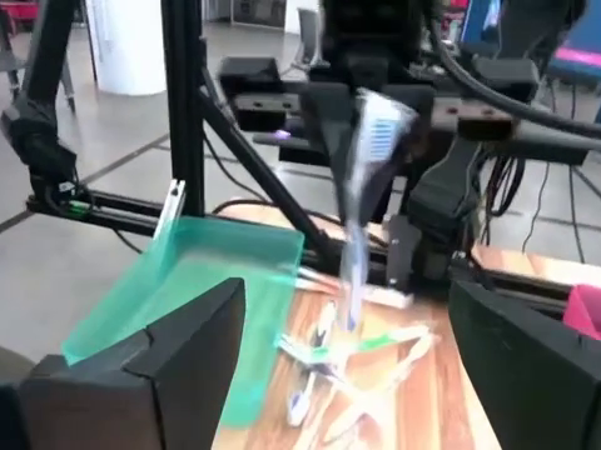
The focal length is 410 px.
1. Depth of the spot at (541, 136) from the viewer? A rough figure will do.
The camera is 0.8 meters from the spot at (541, 136).
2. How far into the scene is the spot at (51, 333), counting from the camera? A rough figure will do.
Somewhere near 1.5 meters.
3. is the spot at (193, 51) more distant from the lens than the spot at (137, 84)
no
